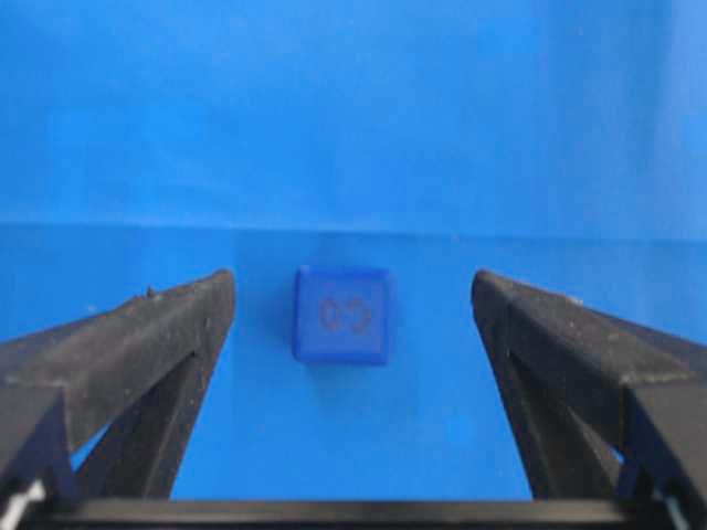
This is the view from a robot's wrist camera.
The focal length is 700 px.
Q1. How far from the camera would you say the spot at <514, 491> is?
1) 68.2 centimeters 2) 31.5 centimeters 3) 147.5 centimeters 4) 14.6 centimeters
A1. 2

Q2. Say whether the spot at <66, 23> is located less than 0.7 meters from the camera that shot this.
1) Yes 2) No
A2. 1

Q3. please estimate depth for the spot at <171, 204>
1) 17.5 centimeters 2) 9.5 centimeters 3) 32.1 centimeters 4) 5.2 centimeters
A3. 3

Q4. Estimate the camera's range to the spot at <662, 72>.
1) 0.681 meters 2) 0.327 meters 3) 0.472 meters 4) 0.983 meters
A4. 2

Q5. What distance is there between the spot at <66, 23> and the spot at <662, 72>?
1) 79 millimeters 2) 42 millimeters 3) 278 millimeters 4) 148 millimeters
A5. 3

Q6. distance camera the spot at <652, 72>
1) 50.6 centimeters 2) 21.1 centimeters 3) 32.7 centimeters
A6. 3

